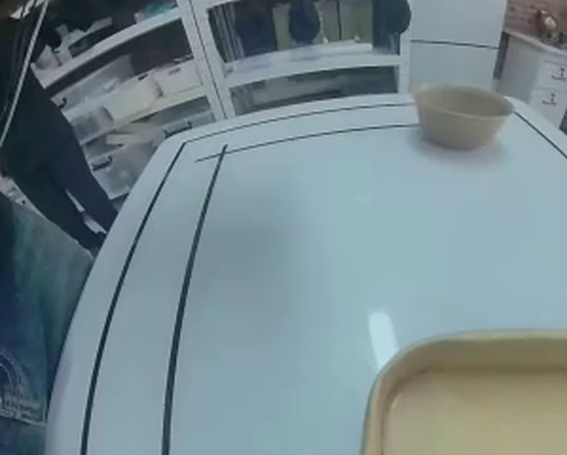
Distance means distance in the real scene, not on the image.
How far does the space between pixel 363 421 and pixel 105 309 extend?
0.24m

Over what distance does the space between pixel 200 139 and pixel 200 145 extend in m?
0.02

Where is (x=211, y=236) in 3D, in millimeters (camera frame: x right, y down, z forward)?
(-65, 6, 272)

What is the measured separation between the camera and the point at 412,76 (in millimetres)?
1519

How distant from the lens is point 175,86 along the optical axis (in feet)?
5.34

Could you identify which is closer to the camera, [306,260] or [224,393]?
[224,393]

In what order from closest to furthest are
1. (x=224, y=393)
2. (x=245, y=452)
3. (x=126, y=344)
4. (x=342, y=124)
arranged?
(x=245, y=452) → (x=224, y=393) → (x=126, y=344) → (x=342, y=124)

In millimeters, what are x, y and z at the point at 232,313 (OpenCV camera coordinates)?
(-38, 59, 200)

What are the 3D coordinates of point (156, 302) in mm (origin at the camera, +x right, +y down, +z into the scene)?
(-105, 55, 230)

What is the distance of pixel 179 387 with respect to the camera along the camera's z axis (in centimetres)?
16.9

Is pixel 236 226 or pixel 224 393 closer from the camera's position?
pixel 224 393

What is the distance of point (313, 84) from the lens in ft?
6.90

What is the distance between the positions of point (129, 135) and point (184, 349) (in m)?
1.95

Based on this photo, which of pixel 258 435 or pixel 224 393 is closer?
pixel 258 435

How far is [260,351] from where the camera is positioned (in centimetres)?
17.2

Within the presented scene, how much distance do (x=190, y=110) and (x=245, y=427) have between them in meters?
1.85

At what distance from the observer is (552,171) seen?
9.40 inches

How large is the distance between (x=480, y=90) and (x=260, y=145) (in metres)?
0.28

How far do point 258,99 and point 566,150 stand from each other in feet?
7.10

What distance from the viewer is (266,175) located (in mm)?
326

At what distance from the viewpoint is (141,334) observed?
0.21 m

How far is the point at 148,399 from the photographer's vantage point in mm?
168

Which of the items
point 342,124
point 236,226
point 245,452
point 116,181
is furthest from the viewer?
point 116,181
